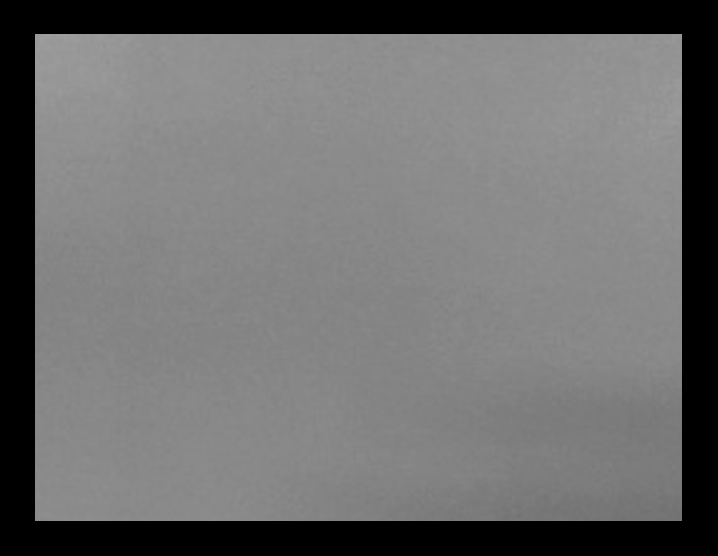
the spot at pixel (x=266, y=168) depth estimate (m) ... 0.56
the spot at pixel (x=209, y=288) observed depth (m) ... 0.57
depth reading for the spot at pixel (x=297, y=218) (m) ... 0.57
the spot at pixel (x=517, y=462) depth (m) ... 0.60
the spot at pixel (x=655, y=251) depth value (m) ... 0.60
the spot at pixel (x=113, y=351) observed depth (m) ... 0.57
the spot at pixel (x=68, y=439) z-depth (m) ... 0.57
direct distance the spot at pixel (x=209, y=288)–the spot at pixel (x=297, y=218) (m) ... 0.07
